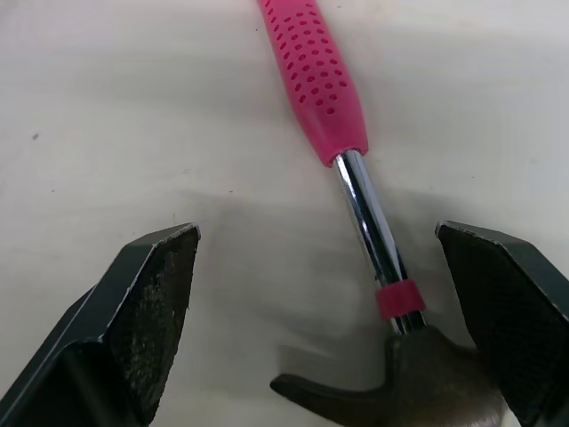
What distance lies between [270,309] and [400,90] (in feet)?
0.290

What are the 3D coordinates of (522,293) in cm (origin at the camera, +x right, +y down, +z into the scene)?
(4.5, 1.4, 6.4)

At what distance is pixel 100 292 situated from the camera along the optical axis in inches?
2.41

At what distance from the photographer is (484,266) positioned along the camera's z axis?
76 millimetres

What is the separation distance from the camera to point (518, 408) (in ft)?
0.218

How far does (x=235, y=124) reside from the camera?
12.1 centimetres

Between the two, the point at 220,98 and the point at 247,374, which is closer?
the point at 247,374

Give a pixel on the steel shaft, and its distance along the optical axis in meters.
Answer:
(366, 213), 0.100 meters

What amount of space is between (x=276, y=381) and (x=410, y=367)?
0.108ft

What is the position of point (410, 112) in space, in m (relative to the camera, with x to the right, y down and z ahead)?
(0.043, -0.036, 0.119)

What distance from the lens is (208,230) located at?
0.352 ft

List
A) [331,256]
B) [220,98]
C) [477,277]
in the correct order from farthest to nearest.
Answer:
[220,98]
[331,256]
[477,277]

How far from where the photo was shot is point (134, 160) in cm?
11.8

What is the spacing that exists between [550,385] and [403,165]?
2.73 inches

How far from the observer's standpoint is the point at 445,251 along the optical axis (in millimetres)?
97

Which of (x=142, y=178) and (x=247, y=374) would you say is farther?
(x=142, y=178)

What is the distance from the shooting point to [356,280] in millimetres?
99

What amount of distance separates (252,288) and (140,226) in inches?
1.62
